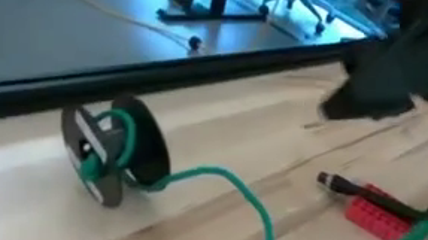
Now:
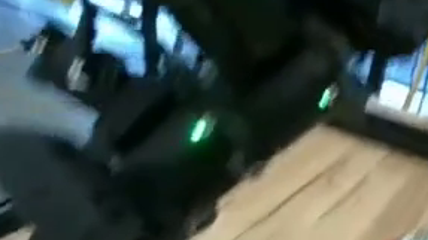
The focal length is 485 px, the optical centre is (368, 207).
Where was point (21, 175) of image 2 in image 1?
moved
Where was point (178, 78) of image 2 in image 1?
moved
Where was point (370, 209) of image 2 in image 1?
out of view
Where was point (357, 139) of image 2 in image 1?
out of view
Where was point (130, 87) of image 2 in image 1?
moved
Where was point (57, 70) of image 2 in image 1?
moved
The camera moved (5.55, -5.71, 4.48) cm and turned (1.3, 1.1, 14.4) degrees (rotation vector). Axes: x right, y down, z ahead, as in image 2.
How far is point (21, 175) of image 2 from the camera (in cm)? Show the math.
Match in image 1: it moved, so can't triangulate
Estimated depth ~ 16.8 cm
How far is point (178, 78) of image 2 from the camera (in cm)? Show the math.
Match in image 1: it moved, so can't triangulate
Estimated depth ~ 22.4 cm
